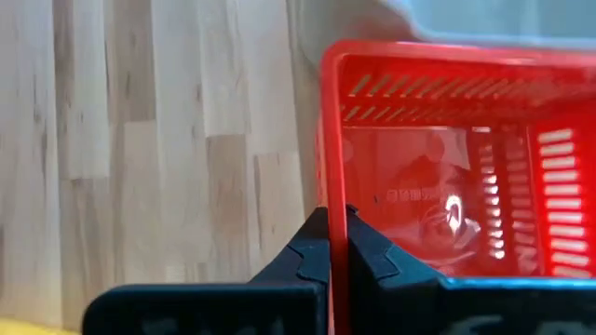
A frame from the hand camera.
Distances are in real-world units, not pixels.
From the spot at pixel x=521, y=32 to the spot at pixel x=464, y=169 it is 12 in.
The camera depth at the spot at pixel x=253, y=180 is 12 in.
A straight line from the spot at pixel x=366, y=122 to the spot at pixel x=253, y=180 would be 7 in long.
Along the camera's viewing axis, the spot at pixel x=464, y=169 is 7 in out.
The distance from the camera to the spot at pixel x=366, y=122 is 6 in.
